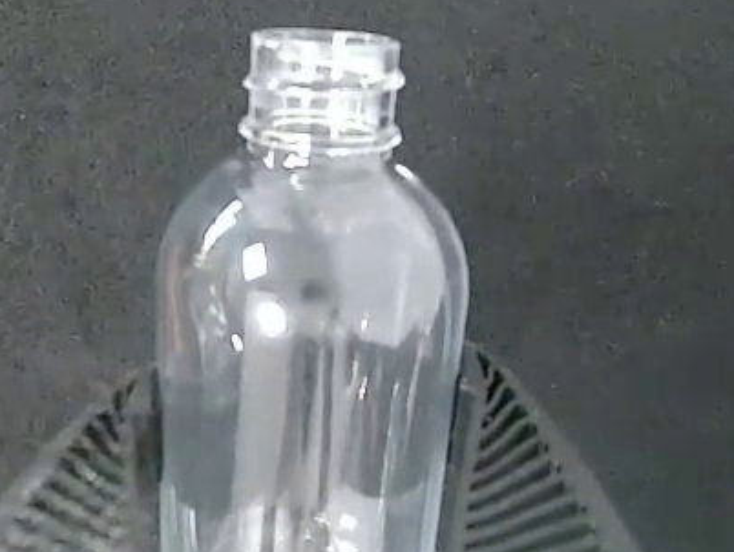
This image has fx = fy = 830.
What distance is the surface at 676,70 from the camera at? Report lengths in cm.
23.5 cm
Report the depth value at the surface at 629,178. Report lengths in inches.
9.1 in
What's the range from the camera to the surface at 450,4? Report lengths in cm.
23.9 cm
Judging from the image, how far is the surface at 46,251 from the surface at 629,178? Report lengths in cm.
16.3 cm
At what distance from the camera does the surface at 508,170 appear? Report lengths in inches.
9.1 in
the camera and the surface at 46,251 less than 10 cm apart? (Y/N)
N
